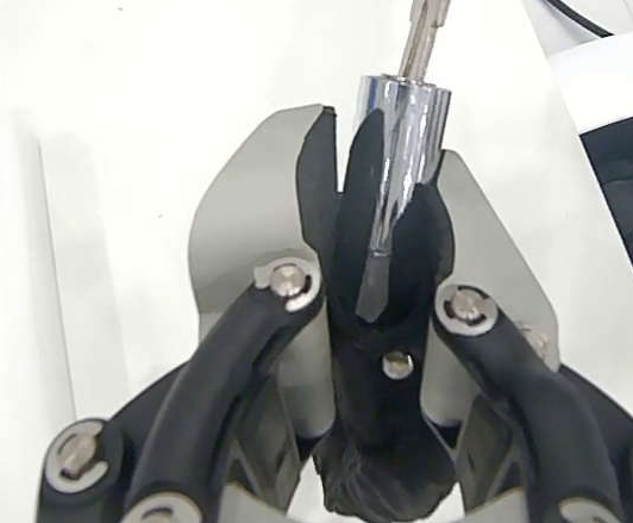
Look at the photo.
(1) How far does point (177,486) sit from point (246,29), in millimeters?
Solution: 430
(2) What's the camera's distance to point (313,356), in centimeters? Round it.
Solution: 9
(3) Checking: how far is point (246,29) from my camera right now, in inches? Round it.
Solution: 17
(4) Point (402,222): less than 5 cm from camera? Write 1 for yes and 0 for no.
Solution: 0
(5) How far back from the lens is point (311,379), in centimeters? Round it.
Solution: 9
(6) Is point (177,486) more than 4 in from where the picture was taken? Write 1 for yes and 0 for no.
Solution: 0
